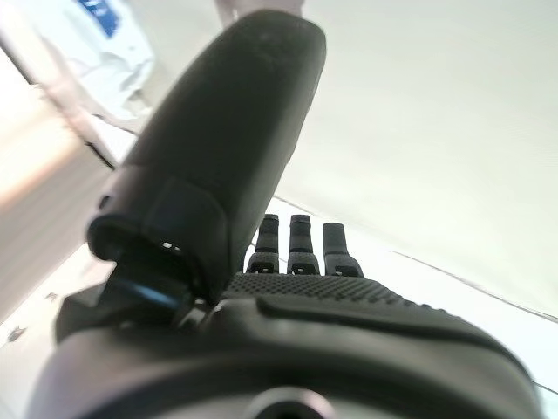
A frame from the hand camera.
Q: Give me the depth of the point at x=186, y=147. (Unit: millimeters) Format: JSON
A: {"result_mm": 54}
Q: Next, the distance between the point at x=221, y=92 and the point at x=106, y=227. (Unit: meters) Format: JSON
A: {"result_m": 0.037}
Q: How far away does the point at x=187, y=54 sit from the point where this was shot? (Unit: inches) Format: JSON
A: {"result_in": 15.7}
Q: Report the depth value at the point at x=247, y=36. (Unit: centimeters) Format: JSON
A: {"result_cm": 6.7}
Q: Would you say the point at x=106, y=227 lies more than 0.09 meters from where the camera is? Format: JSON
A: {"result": false}
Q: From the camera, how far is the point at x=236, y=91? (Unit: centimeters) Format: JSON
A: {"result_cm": 6.0}
